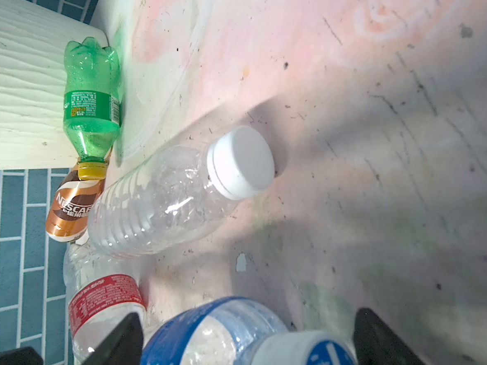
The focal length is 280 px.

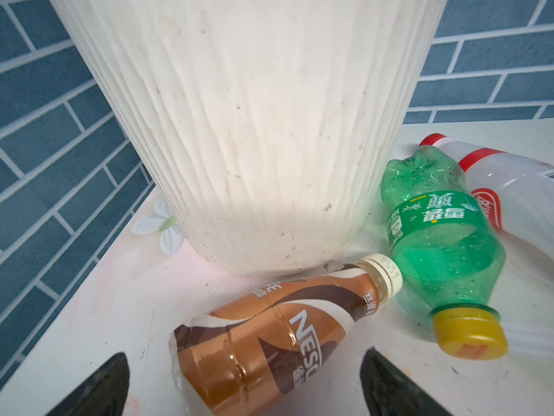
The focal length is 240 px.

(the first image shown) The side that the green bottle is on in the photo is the left.
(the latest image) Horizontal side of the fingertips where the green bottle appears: right
